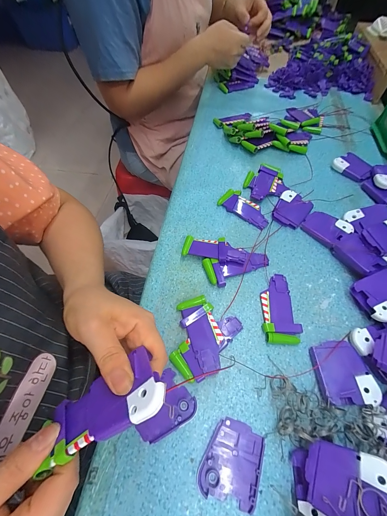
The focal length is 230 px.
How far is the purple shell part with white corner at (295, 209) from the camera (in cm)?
36.6
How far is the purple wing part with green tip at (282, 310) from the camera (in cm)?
28.9
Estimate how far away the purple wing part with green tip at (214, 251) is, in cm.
33.0
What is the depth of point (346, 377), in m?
0.234
